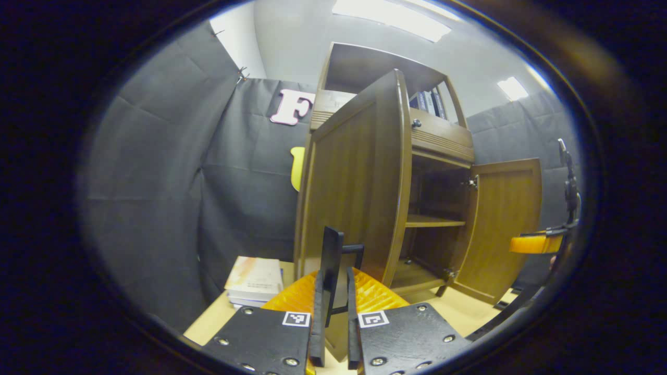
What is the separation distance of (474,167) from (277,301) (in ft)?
2.410

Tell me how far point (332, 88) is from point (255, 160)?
2.345 feet

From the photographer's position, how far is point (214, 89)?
68.9 centimetres

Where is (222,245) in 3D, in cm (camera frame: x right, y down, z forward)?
(-65.4, 37.8, 78.8)

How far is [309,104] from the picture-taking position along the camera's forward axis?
1.085 metres

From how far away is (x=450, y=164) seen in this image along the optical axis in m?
0.498

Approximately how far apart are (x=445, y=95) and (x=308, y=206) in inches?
37.92

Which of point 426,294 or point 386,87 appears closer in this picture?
point 386,87

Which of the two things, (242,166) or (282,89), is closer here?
(242,166)

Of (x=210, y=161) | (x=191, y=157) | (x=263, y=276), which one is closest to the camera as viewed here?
(x=263, y=276)

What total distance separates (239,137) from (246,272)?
88.8 centimetres

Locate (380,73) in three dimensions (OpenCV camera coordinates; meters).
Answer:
(0.273, -0.746, 0.696)

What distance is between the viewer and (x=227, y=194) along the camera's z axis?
84.0 cm

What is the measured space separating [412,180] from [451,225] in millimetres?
470

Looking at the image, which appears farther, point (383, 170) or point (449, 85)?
point (449, 85)

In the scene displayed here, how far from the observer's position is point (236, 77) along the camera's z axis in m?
0.893

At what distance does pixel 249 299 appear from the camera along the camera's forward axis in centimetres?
35.7

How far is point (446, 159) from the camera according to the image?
0.471m

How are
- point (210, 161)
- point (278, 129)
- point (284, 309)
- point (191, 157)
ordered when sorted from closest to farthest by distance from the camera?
point (284, 309) → point (191, 157) → point (210, 161) → point (278, 129)

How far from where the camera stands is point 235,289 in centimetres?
35.2

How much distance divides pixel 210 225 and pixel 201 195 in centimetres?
20.3

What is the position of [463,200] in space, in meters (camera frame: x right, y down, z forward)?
(0.543, 0.050, 0.530)

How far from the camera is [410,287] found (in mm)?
489
